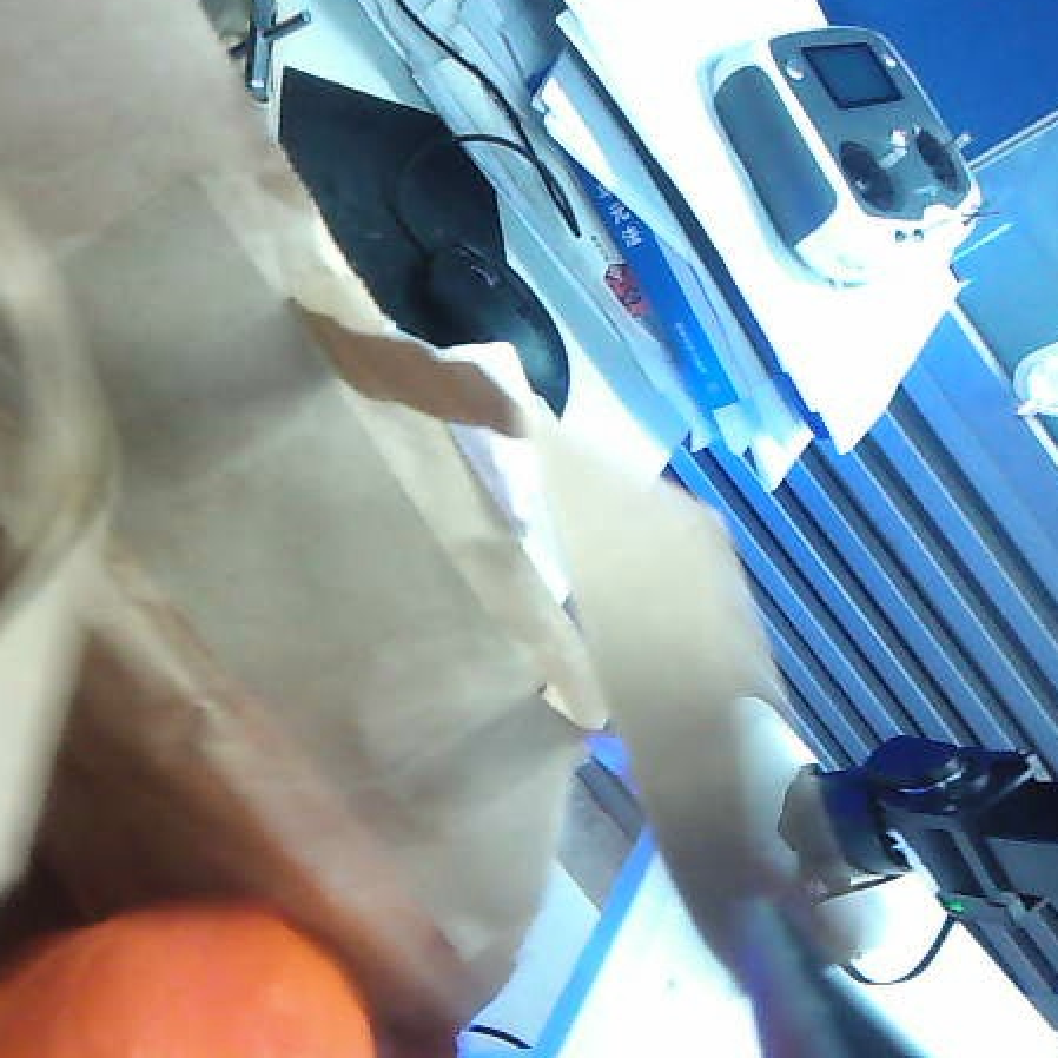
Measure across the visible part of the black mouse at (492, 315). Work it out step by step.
Real span ≈ 9.0 cm
Edges: (426, 278), (566, 357)
Apparent span = sqrt((566 - 426)^2 + (357 - 278)^2) = 161 px
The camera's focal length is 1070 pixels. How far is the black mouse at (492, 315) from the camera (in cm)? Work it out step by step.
Distance = focal length * real span / apparent span = 1070 * 9.0 / 161 = 59.8 cm
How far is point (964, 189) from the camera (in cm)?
62.3
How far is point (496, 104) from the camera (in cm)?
62.3
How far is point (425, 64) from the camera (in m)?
0.63
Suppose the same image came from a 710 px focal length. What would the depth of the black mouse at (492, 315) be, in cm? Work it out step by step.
Distance = focal length * real span / apparent span = 710 * 9.0 / 161 = 39.7 cm
